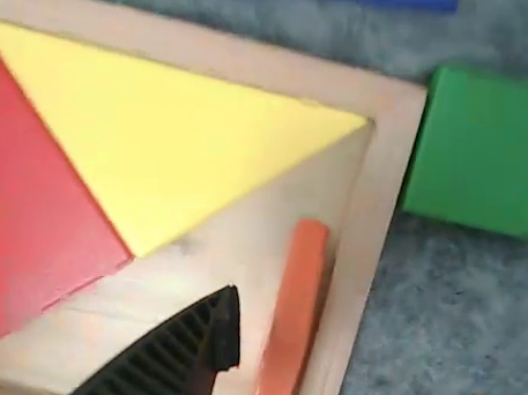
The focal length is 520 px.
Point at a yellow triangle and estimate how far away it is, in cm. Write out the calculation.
Pixel: (166, 142)
Endpoints: (126, 244), (173, 68)
Apparent span = sqrt((173 - 126)^2 + (244 - 68)^2) = 182 px
True span: about 4.9 cm
Depth = focal length * true span / apparent span = 520 * 4.9 / 182 = 14.0 cm
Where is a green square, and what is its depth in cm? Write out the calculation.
Pixel: (496, 140)
Endpoints: (475, 227), (511, 80)
Apparent span = sqrt((511 - 475)^2 + (227 - 80)^2) = 151 px
True span: about 3.7 cm
Depth = focal length * true span / apparent span = 520 * 3.7 / 151 = 12.7 cm
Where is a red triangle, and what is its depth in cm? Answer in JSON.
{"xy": [34, 238], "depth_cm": 14.6}
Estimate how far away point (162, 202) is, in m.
0.142
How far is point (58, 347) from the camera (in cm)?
15.9
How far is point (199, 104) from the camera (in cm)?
13.7
